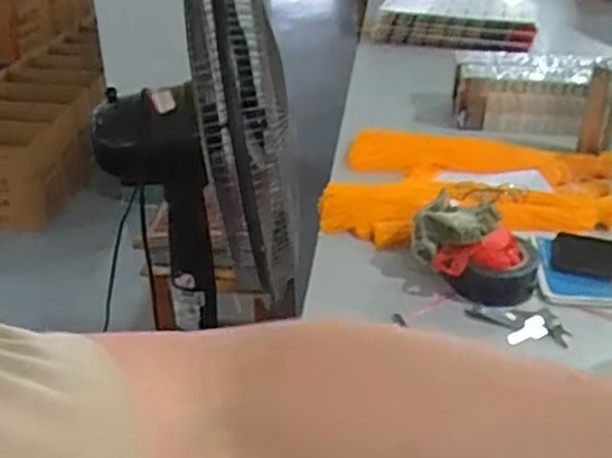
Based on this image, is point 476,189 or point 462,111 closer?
point 476,189

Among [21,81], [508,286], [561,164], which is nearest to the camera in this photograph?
[508,286]

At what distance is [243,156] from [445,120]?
2.821ft

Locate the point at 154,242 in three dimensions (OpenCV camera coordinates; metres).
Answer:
(-0.266, 0.024, 1.284)

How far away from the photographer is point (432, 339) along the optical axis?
276 mm

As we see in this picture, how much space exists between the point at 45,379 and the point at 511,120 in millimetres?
1198

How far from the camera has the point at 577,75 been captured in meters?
1.20

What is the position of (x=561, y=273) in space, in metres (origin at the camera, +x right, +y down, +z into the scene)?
(0.339, 0.059, 0.959)

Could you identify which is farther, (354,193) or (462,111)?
(462,111)

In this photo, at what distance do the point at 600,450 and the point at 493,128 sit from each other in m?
1.11

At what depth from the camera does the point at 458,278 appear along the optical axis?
0.92 metres

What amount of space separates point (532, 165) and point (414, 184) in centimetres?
22.0

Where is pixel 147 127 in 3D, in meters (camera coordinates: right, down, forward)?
(-0.171, -0.110, 0.784)

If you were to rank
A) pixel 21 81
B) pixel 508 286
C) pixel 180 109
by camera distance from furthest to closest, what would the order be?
pixel 21 81
pixel 508 286
pixel 180 109

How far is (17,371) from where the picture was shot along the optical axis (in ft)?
0.72

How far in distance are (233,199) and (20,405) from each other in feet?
2.10

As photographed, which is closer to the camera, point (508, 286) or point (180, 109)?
point (180, 109)

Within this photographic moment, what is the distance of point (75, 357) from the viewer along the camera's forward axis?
9.27 inches

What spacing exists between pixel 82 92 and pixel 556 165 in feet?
4.37

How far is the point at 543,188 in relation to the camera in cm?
110.3

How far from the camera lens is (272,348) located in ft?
0.90

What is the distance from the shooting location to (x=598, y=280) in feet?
3.12

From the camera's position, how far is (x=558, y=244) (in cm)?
100.8
